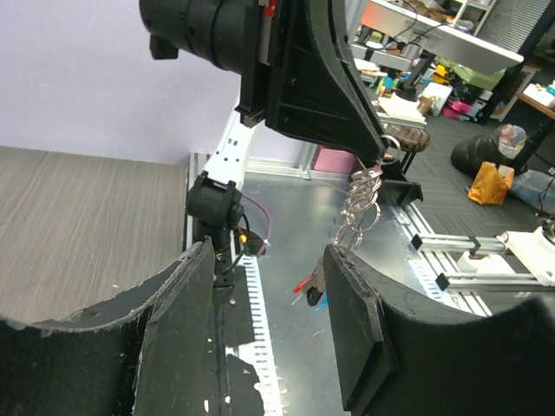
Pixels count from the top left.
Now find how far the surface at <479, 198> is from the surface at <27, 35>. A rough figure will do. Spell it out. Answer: Ten feet.
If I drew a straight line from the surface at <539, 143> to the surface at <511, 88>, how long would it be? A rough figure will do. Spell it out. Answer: Six feet.
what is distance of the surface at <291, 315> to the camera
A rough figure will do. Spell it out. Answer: Two feet.
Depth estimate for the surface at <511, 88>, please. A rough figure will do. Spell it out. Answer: Fourteen feet.
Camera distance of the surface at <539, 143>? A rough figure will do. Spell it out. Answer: Nine feet.
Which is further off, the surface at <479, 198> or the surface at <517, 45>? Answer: The surface at <517, 45>.
